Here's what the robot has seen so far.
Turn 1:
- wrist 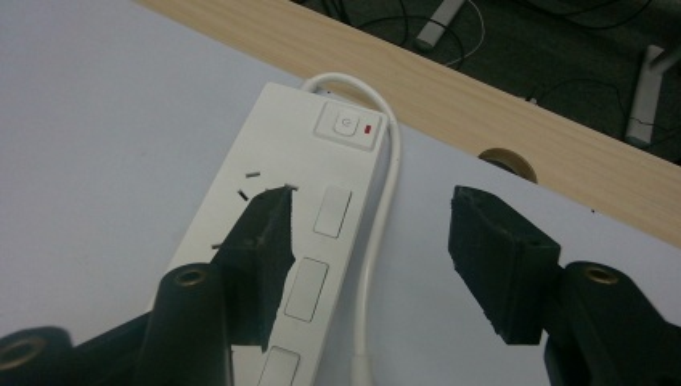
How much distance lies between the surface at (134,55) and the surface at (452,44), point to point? 117.6 cm.
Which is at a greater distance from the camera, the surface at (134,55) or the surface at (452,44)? The surface at (452,44).
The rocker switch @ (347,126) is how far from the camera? 21.6 cm.
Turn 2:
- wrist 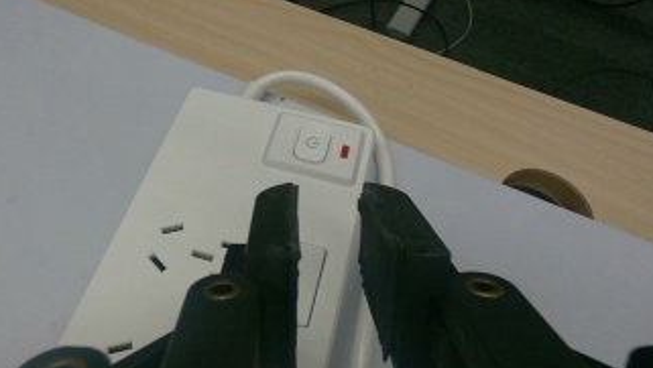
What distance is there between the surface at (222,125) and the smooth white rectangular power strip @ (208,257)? 6.0 cm.
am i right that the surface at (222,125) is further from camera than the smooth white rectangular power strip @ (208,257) Yes.
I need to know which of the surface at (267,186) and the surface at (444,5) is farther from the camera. The surface at (444,5).
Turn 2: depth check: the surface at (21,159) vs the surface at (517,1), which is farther The surface at (517,1).
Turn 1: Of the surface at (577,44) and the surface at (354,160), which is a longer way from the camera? The surface at (577,44).
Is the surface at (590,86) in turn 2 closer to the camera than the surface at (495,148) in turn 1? No.
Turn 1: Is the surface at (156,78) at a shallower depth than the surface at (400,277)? No.
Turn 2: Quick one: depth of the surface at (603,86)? 120.6 cm.
